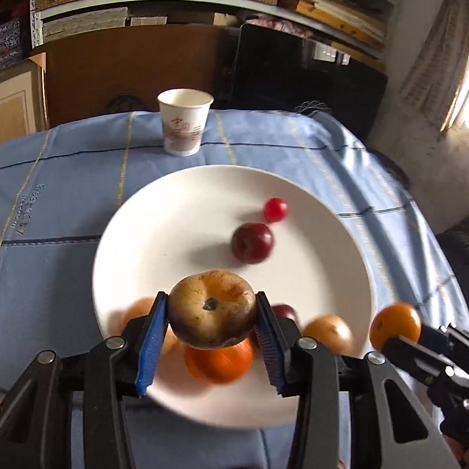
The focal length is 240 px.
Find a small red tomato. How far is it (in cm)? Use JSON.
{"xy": [275, 210], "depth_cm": 24.7}
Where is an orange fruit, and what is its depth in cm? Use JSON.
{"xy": [219, 362], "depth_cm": 13.3}
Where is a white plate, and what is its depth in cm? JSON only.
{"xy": [198, 202], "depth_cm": 25.4}
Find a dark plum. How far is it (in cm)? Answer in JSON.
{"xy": [251, 243], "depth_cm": 20.4}
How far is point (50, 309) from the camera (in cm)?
17.5
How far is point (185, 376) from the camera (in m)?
0.15
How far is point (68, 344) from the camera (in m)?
0.16
